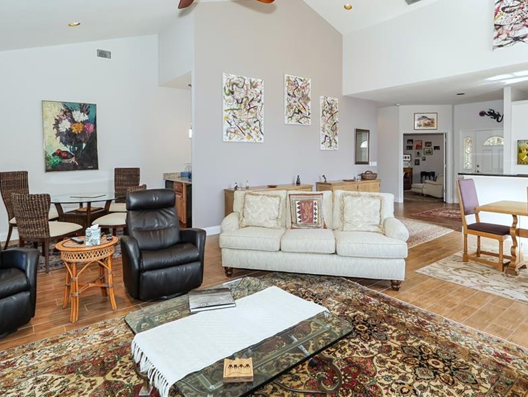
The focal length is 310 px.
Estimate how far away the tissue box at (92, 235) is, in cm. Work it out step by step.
Edges: (92, 224), (92, 246)
Actual size ≈ 18.9 cm
Apparent size = 246 - 224 = 22 px
Depth = focal length * actual size / apparent size = 310 * 18.9 / 22 = 266.3 cm
